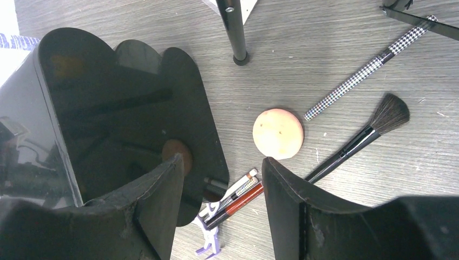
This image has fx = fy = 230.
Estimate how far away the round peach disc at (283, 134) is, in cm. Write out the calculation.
Actual size: about 5.8 cm
Opposite edges: (253, 134), (303, 134)
Apparent size = 303 - 253 = 50 px
Distance = focal length * actual size / apparent size = 230 * 5.8 / 50 = 26.7 cm
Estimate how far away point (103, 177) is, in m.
0.183
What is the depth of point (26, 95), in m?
0.183
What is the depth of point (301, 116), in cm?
26.0
